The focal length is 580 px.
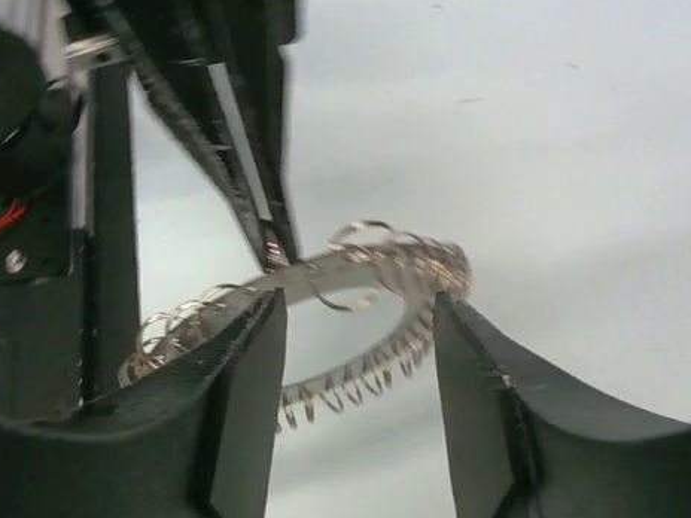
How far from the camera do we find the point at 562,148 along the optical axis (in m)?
0.52

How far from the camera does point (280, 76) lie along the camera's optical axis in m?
0.17

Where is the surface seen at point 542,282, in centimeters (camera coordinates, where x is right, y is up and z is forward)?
(15.5, -1.8, 45.3)

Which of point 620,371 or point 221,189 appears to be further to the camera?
point 620,371

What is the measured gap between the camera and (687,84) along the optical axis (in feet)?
1.84

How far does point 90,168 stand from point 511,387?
1.634 feet

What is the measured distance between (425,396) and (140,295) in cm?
22.5

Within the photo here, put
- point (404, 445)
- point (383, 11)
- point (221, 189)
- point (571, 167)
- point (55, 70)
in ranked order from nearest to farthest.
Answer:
point (221, 189), point (404, 445), point (571, 167), point (55, 70), point (383, 11)

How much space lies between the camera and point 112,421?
71mm

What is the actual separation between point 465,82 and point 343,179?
16.7 cm

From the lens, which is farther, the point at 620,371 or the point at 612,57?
the point at 612,57

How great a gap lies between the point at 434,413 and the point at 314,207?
0.19 metres

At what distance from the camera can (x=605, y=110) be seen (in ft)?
1.77

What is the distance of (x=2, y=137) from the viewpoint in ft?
1.29

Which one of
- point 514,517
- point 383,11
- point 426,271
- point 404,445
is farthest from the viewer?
point 383,11

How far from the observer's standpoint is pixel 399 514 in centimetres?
37.3

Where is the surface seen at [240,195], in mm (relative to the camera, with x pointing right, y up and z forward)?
(-31, 19, 174)

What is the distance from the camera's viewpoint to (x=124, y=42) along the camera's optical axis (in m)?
0.15

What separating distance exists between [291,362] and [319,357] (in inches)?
0.80

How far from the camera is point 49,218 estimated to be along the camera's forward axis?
469mm

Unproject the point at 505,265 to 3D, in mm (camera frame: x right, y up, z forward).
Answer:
(127, -5, 460)

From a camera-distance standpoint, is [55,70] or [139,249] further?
[55,70]

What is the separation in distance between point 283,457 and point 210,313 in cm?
22.7
